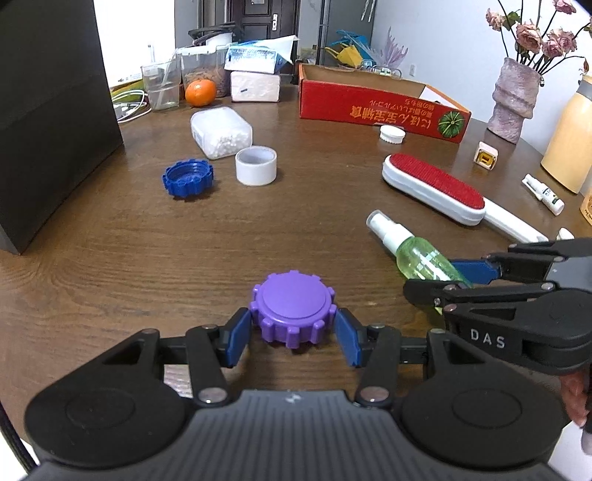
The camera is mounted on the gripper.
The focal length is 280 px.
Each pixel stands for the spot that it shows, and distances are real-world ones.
[INFO] Distance (the spot at (198, 153), the spot at (295, 413)): 350 millimetres
[INFO] Distance (the spot at (329, 180), the spot at (191, 27)): 3262 millimetres
[INFO] Distance (the spot at (162, 326), the spot at (268, 268)): 90 millimetres
[INFO] camera-nearest of the spot at (268, 268) and the spot at (329, 180): the spot at (268, 268)
[INFO] the spot at (363, 138) observed depth: 401 millimetres
[INFO] the spot at (198, 153) depth from viewpoint: 337 millimetres
